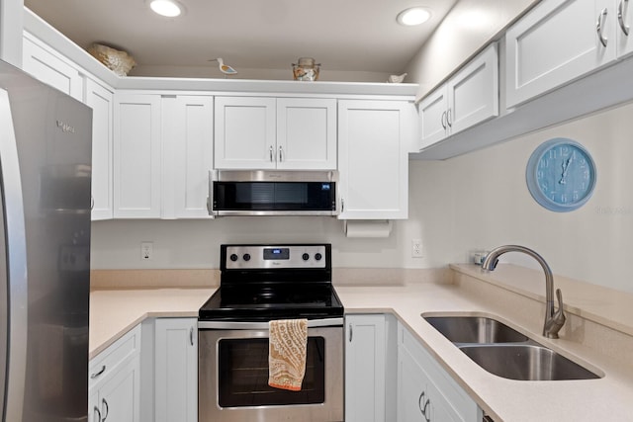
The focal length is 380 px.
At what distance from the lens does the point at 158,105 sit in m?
2.24

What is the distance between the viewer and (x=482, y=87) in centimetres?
150

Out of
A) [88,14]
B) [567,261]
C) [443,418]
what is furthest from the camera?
[567,261]

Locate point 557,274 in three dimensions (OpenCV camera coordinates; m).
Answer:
(1.52, 0.40, 2.38)

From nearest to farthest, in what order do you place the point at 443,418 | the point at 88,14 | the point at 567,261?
the point at 443,418, the point at 88,14, the point at 567,261

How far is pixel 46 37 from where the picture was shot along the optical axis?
5.24 feet

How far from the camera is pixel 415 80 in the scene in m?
2.35

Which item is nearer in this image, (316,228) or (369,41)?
(369,41)

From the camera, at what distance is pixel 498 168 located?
2.55 meters

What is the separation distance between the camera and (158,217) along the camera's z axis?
2.26 m

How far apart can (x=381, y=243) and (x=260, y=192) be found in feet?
3.07

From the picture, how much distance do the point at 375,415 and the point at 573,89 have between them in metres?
1.77

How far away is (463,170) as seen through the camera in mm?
2607

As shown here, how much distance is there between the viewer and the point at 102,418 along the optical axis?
153 centimetres

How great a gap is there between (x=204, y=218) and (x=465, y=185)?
1.77 meters

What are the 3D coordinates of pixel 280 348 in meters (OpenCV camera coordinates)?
(-0.18, 0.70, 1.91)

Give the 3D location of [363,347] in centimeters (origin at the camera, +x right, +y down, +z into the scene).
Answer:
(25, 73, 202)

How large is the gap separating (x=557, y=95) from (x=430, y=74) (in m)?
1.01

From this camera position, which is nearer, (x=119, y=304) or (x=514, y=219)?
(x=119, y=304)

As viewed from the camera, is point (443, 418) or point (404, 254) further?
point (404, 254)

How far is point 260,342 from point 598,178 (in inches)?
81.8

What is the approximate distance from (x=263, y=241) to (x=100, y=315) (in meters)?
1.04

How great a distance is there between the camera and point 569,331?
149cm
